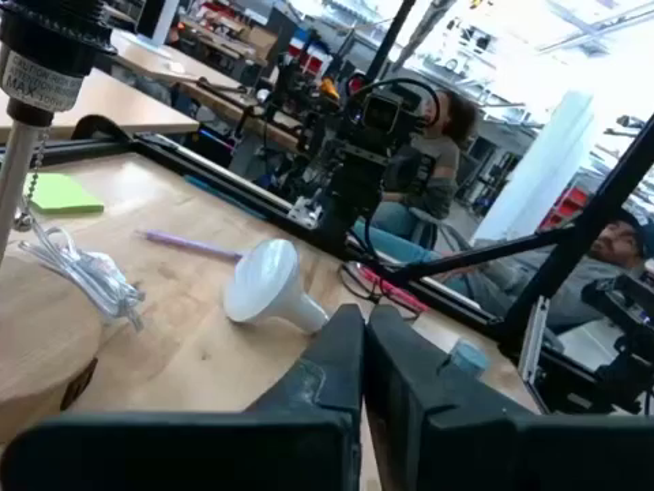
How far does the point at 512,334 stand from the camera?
0.765m

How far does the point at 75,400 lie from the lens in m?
0.270

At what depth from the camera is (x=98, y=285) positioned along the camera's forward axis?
35.8 cm

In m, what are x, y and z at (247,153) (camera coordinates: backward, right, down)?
(-2.268, -0.410, -0.471)

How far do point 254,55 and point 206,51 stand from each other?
1.301 feet

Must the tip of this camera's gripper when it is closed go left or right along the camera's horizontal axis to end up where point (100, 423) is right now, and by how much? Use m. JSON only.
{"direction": "left", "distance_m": 0.027}

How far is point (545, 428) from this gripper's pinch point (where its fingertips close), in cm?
7.5

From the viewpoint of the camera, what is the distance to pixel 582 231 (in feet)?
2.339

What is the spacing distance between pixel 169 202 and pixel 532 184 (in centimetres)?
439.7

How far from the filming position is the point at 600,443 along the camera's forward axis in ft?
0.114

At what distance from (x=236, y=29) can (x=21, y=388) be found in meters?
4.062

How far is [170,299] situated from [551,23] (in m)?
5.207

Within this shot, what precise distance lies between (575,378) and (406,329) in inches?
33.36

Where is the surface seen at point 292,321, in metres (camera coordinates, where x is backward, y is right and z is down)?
(-0.448, -0.035, 0.077)

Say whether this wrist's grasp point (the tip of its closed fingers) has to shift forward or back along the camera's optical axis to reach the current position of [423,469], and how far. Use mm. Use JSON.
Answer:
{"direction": "back", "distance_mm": 48}

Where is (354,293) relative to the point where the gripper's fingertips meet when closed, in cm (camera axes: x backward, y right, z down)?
(-54.7, 3.2, 5.2)

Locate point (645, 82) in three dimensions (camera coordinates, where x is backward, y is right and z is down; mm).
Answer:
(-3969, 2867, -1467)

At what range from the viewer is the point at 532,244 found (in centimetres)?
73.0

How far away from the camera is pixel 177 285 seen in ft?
1.461

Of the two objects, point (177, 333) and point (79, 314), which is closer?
point (79, 314)

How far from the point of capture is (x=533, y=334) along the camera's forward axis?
72.4 cm

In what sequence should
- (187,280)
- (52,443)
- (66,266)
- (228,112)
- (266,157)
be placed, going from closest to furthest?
(52,443), (66,266), (187,280), (228,112), (266,157)

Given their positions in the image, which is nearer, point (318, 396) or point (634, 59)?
point (318, 396)

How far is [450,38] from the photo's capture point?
4664 millimetres

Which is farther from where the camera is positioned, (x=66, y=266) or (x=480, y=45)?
(x=480, y=45)

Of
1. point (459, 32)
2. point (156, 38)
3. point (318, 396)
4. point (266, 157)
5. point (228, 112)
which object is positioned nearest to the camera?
point (318, 396)

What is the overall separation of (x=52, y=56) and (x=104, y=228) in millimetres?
304
